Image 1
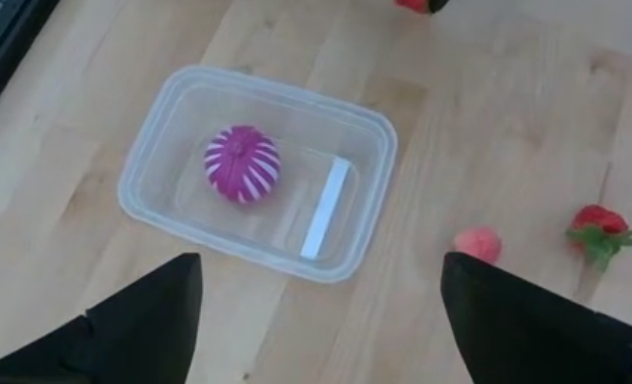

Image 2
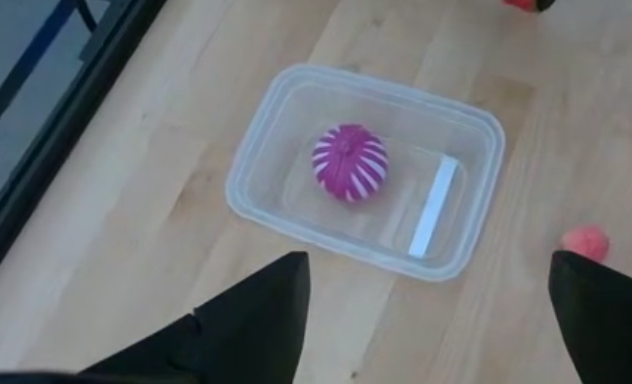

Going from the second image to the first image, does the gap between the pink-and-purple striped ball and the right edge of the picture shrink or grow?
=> grow
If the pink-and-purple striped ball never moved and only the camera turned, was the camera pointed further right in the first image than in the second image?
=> yes
